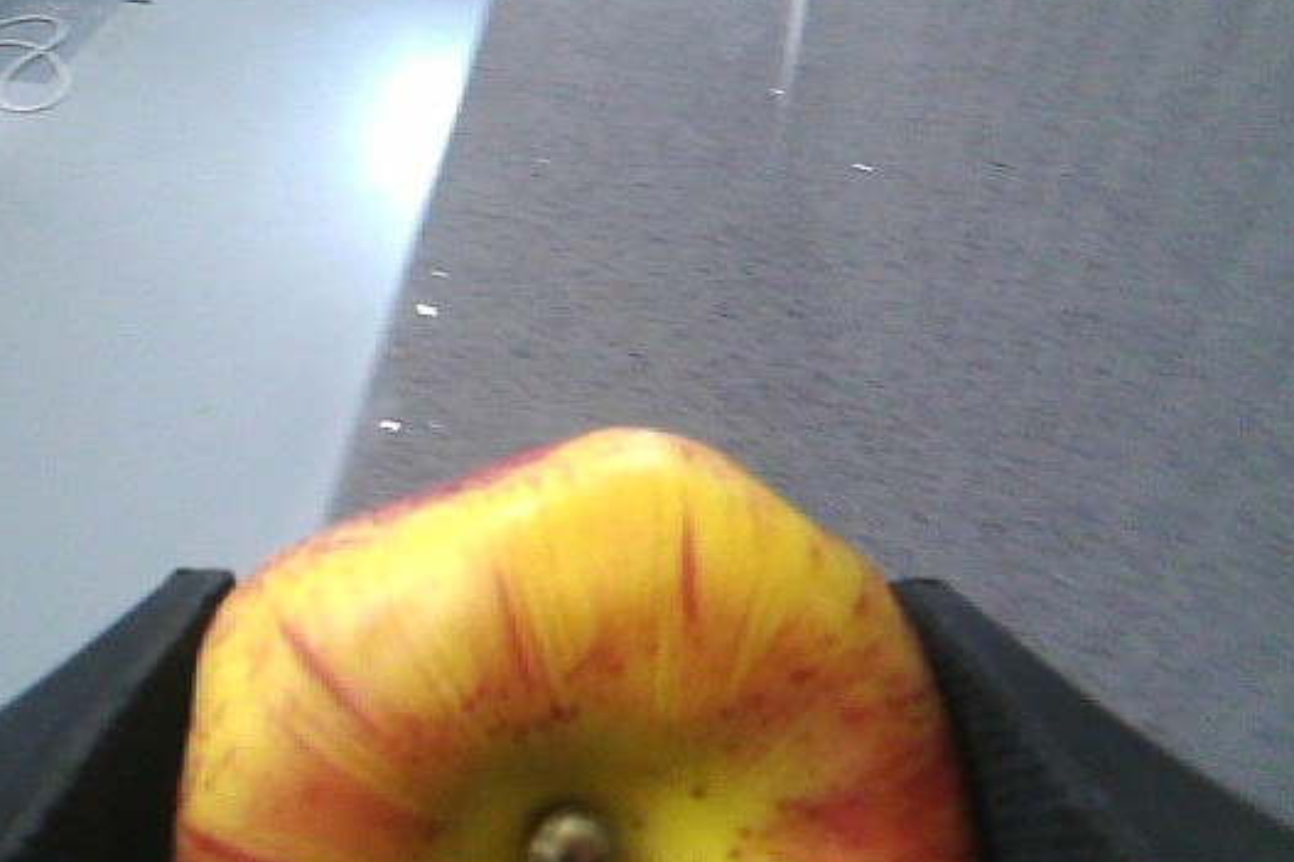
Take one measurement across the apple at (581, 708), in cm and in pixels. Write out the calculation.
True span ≈ 6.0 cm
Edge pixels: (195, 708), (941, 708)
Apparent span = 941 − 195 = 746 px
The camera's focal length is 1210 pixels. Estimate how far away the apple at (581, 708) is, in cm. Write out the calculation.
Distance from the camera = focal length × true span ÷ apparent span = 1210 × 6.0 ÷ 746 = 9.7 cm
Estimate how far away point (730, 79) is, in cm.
84.9
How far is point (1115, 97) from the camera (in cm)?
84.5
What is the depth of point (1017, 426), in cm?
60.2
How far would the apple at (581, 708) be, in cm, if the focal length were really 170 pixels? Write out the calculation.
Distance from the camera = focal length × true span ÷ apparent span = 170 × 6.0 ÷ 746 = 1.4 cm
